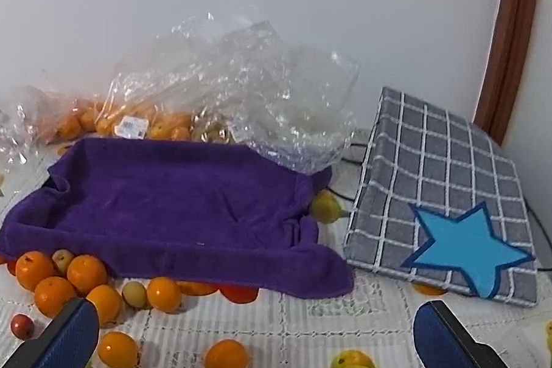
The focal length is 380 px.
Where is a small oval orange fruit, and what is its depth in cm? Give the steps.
Position in the image: (162, 289)
Edges: (147, 285), (180, 302)
Span in the image = √((180 - 147)² + (302 - 285)²) = 37 px
Physical span ≈ 3.4 cm
Distance from the camera = focal length × physical span / span in the image = 380 × 3.4 / 37 = 34.9 cm
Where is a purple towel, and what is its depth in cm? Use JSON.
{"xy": [206, 212], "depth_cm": 44.1}
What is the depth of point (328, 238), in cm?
42.6
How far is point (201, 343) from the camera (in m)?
0.304
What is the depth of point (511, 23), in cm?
50.9
